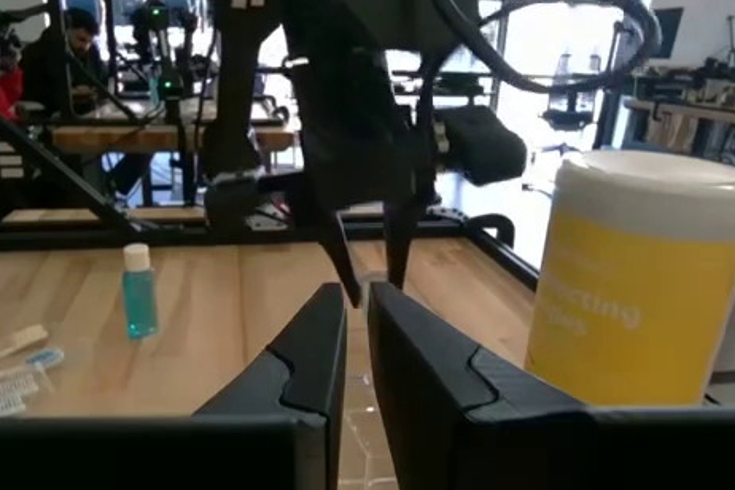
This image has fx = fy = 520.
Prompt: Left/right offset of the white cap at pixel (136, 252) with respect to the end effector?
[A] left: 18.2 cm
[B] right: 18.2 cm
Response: A

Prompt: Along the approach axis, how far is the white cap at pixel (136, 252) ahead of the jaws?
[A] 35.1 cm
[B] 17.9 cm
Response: A

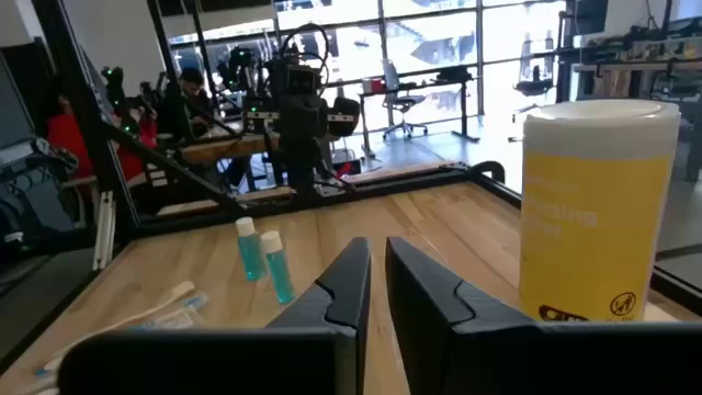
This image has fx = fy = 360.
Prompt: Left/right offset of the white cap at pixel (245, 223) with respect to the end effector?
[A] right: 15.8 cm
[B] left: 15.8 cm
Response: B

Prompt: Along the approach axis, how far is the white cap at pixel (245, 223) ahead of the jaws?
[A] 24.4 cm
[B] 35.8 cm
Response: B

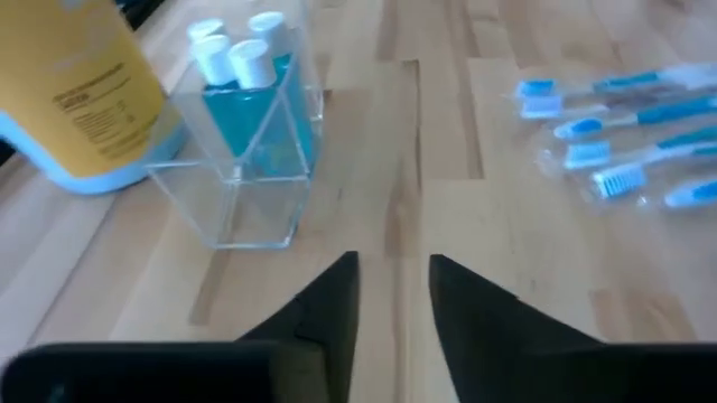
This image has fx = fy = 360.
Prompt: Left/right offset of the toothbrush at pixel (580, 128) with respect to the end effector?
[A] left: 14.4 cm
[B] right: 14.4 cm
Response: B

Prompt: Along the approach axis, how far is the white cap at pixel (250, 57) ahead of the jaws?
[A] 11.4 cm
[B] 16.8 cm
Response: A

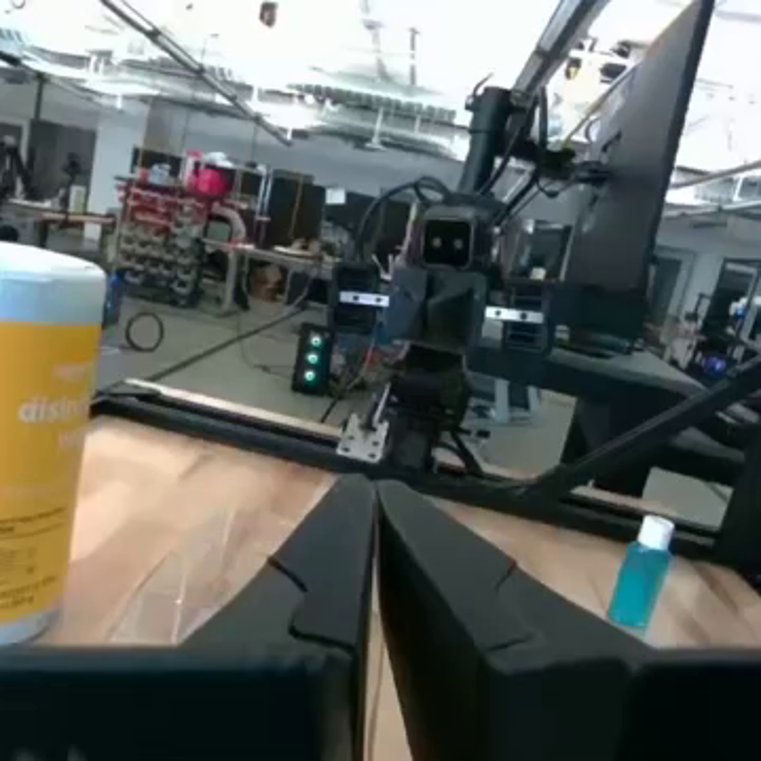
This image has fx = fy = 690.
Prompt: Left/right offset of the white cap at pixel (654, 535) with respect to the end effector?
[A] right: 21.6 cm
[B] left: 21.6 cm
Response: A

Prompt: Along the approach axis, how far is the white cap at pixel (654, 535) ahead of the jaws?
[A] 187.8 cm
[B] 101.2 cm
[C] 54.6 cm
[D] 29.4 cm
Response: D

